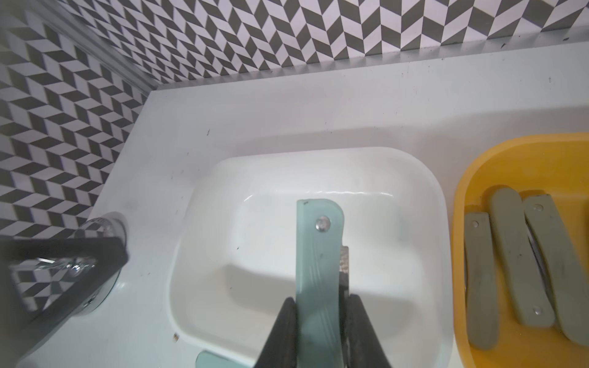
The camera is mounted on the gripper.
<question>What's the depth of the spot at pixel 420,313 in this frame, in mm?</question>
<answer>Around 174mm.</answer>
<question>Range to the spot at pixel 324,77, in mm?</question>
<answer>The depth is 312mm.</answer>
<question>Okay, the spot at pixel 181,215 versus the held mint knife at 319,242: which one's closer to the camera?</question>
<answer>The held mint knife at 319,242, by the look of it.</answer>
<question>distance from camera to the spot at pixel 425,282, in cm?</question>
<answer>Looks like 18.1cm.</answer>
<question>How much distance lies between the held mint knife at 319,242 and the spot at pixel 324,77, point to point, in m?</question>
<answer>Roughly 0.288m.</answer>
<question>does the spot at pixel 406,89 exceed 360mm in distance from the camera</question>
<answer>no</answer>
